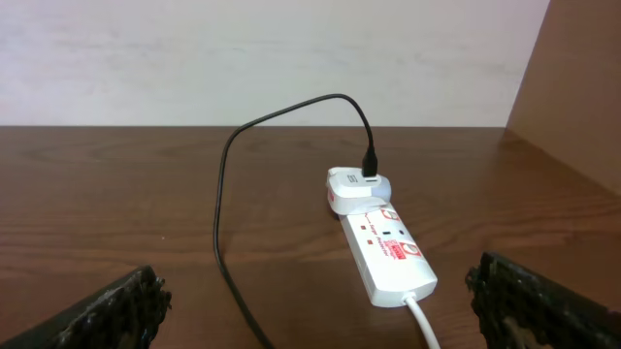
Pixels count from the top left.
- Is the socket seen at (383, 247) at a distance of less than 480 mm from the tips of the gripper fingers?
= Yes.
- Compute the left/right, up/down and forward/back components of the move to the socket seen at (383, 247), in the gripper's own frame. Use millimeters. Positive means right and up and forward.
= [74, -124, 180]
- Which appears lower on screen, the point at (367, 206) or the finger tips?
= The finger tips.
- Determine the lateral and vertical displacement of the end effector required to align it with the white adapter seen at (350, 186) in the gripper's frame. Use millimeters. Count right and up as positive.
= [46, -88]
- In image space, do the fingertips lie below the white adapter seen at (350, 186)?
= Yes.
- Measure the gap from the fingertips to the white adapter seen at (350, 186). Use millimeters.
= 261
